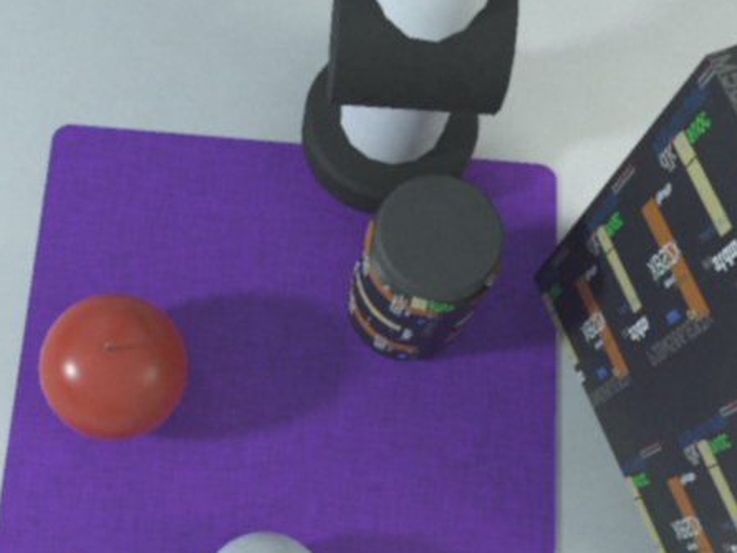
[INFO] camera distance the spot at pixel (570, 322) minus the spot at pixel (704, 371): 13.9 cm
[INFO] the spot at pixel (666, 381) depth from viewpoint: 63.5 cm
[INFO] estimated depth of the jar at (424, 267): 62.1 cm
